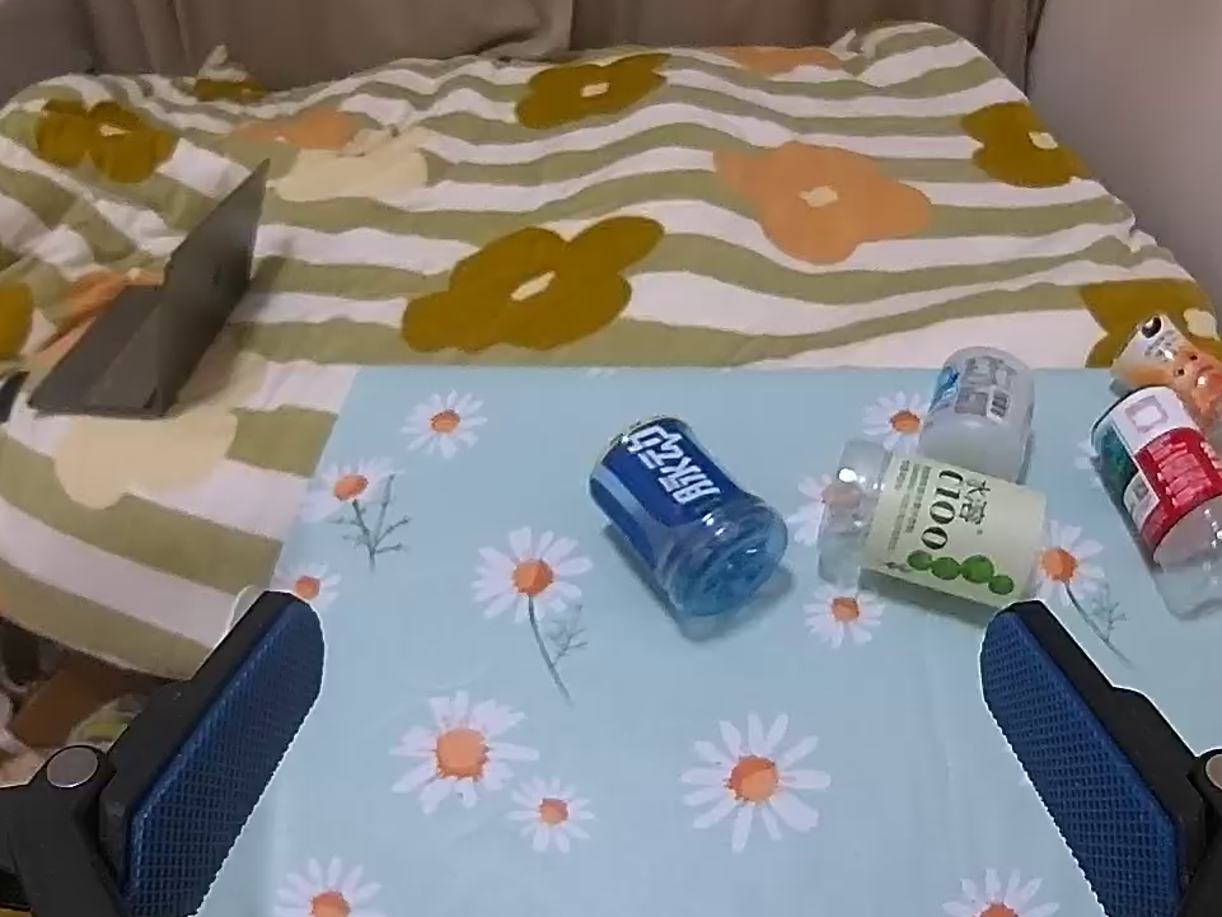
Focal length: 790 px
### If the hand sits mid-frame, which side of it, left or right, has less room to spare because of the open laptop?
left

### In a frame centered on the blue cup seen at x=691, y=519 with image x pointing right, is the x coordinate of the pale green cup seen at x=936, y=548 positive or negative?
positive

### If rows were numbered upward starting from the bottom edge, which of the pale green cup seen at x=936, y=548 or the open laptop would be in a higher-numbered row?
the open laptop

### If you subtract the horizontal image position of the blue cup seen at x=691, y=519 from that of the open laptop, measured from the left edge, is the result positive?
no

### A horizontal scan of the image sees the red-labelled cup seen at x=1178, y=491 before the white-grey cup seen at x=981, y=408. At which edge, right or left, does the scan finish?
left

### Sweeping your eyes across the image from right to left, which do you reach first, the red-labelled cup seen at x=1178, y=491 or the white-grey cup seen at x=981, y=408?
the red-labelled cup

